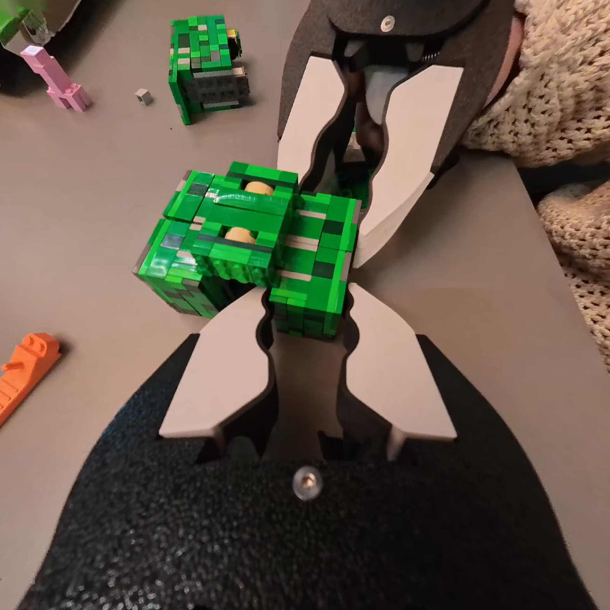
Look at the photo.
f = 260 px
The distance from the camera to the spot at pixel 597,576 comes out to eleven centimetres.
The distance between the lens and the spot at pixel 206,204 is thirteen centimetres.
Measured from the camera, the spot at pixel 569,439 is thirteen centimetres away.
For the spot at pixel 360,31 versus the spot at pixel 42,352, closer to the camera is the spot at pixel 360,31.
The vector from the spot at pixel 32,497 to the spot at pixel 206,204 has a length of sixteen centimetres.
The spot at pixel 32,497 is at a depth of twelve centimetres.
